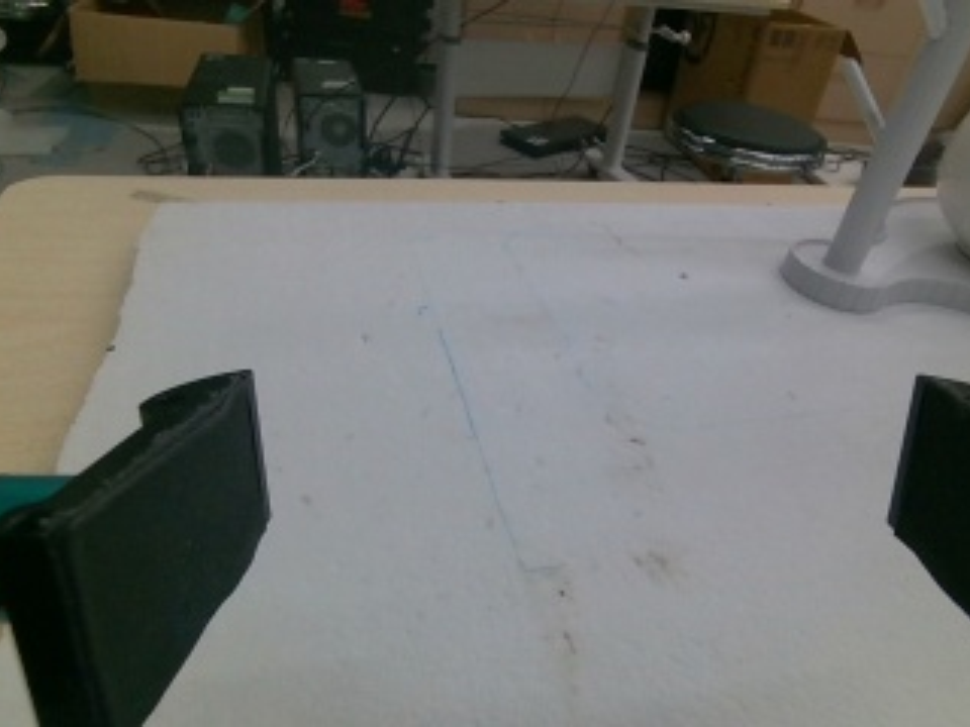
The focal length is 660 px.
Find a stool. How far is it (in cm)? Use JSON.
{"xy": [738, 134], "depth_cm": 126.4}
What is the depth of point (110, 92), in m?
2.285
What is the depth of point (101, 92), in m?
2.281
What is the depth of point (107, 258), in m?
0.345
